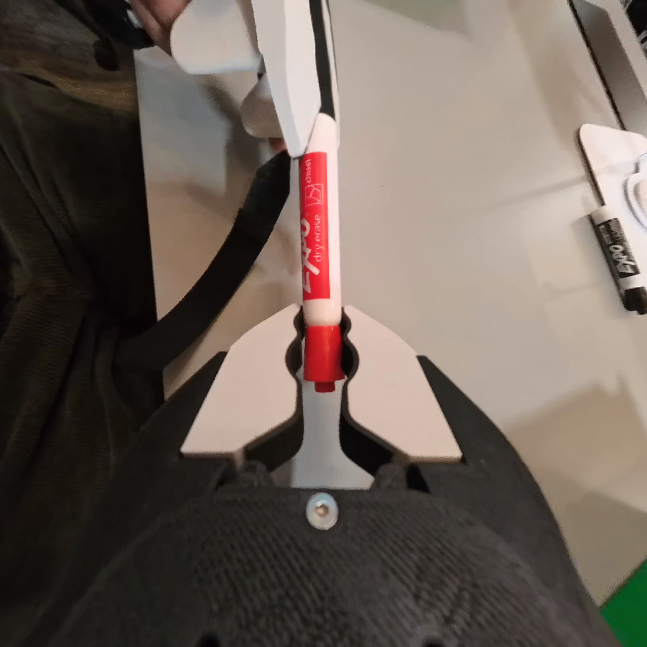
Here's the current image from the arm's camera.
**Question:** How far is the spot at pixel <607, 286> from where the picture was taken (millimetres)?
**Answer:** Its depth is about 288 millimetres.

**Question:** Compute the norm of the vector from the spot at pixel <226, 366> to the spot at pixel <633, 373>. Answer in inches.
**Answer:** Best guess: 15.2 inches.

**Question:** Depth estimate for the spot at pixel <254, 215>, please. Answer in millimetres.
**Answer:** Approximately 156 millimetres.

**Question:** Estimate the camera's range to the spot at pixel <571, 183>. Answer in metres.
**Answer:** I'd estimate 0.310 metres.

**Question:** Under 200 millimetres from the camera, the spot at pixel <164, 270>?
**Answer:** Yes.

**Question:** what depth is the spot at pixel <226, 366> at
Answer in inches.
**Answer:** The camera is 3.5 inches from the spot at pixel <226, 366>.

